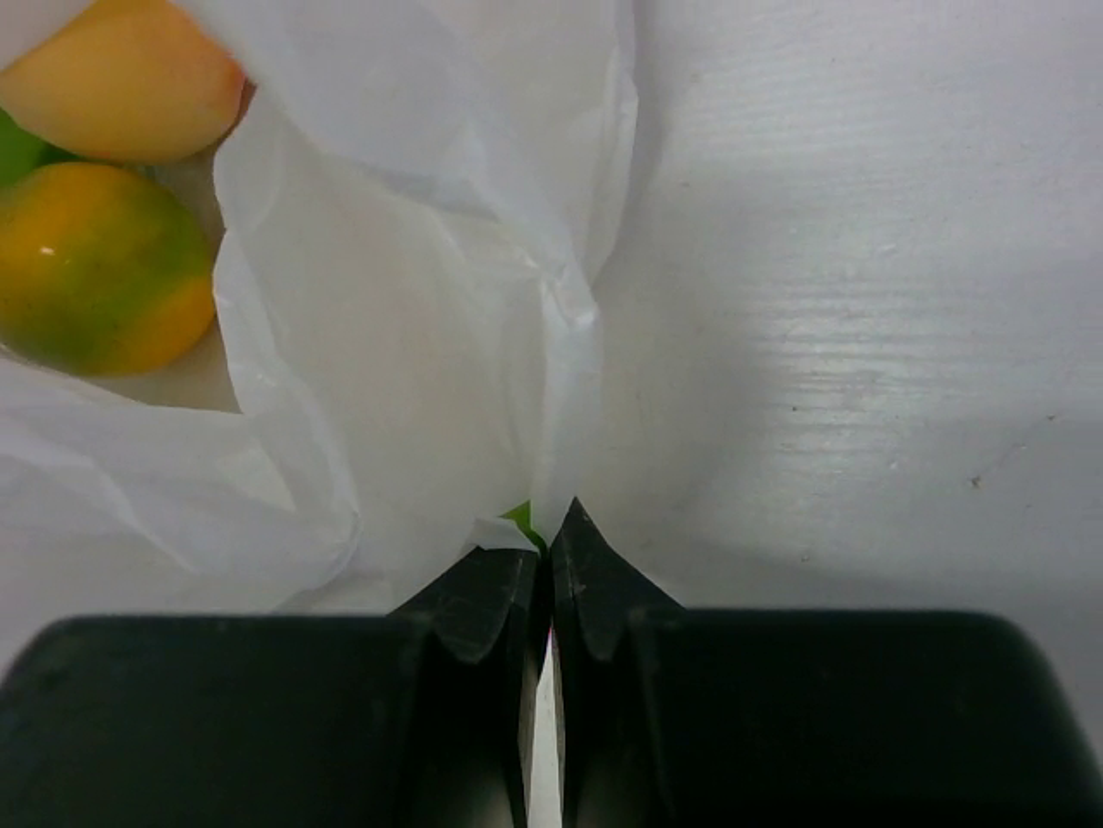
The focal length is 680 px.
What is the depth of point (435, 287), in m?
0.185
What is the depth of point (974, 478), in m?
0.130
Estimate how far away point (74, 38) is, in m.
0.171
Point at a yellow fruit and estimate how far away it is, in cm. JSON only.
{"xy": [105, 259], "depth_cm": 18.5}
